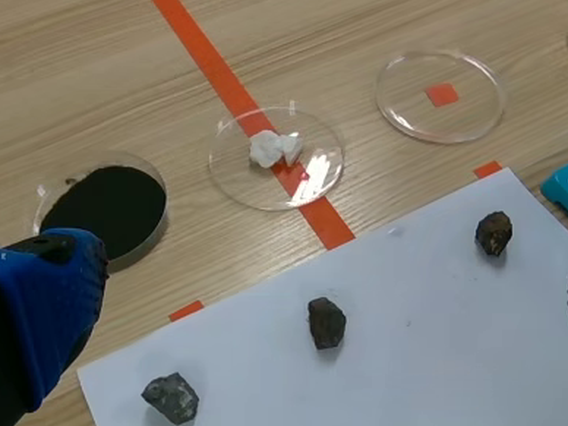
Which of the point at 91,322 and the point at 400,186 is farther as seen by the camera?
the point at 400,186

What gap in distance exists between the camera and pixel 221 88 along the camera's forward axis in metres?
0.434

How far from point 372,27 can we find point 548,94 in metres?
0.144

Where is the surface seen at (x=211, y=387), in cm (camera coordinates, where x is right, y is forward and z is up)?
(-3.9, 30.2, -9.3)

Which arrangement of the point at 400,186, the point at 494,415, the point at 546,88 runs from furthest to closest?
the point at 546,88
the point at 400,186
the point at 494,415

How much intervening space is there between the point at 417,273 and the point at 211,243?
0.126m

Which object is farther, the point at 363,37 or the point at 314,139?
the point at 363,37

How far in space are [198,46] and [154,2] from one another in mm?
71

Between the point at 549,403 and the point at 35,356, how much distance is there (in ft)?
0.919

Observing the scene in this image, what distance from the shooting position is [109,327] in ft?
1.060

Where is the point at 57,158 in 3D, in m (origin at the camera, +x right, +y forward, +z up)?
(-0.156, 0.396, 0.037)

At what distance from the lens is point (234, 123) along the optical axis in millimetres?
414

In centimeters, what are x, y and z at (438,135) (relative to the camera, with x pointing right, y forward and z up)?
(10.7, 40.4, 5.3)

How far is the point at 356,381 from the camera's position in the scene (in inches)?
11.93

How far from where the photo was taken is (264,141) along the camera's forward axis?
38.6 centimetres

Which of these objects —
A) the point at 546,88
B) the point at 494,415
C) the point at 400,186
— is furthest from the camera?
the point at 546,88

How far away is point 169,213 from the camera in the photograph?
1.211ft

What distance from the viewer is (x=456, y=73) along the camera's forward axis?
0.440 metres

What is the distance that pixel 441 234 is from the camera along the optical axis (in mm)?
356

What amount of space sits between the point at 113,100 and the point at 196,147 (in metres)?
0.081

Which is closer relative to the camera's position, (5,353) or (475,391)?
(5,353)

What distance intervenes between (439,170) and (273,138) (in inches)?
4.43

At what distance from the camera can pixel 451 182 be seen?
381mm
